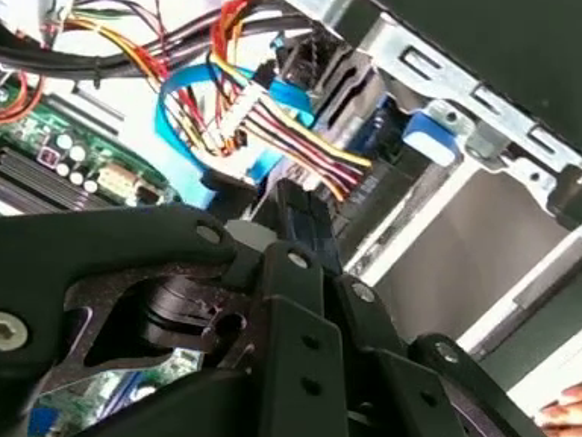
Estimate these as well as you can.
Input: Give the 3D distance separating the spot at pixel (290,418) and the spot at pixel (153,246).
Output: approx. 4.1 cm
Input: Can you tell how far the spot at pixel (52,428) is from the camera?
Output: approx. 44.8 cm
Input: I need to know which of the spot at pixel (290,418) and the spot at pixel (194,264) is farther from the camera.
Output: the spot at pixel (194,264)
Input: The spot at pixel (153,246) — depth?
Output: approx. 10.2 cm
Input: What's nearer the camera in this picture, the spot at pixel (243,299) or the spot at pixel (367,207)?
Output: the spot at pixel (243,299)
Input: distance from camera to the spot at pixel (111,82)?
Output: approx. 34.5 cm
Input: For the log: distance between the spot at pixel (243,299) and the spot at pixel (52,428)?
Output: approx. 40.4 cm
